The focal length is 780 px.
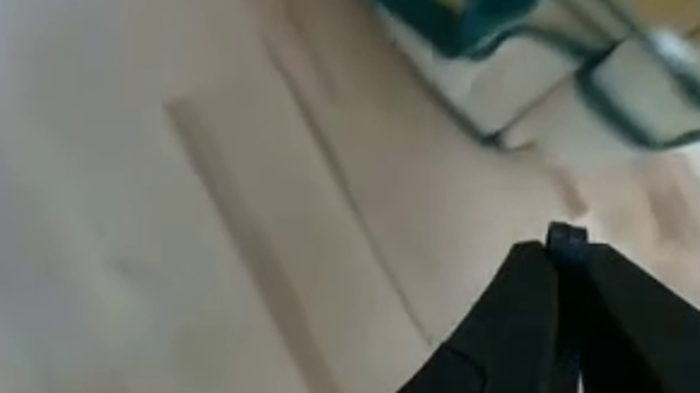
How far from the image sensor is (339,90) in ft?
1.015

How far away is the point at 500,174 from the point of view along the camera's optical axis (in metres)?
0.314

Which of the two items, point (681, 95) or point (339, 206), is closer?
point (681, 95)

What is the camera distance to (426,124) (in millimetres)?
313

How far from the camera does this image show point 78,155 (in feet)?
0.954

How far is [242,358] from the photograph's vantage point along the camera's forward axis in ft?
0.944

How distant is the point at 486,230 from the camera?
309mm

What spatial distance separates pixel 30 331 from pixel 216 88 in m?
0.101

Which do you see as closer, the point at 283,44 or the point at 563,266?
the point at 563,266

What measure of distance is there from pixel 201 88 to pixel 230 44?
0.066 feet

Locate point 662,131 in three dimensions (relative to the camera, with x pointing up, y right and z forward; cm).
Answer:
(1.9, 9.3, 22.3)

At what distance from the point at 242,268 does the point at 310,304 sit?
27 millimetres

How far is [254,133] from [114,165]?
0.157 ft

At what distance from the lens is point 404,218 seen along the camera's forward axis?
12.01 inches

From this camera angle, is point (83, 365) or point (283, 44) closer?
point (83, 365)

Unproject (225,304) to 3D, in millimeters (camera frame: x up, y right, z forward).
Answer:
(-37, -41, 290)

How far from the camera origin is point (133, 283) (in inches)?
11.27

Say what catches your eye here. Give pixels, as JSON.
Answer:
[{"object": "thin cord", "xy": [566, 235]}]
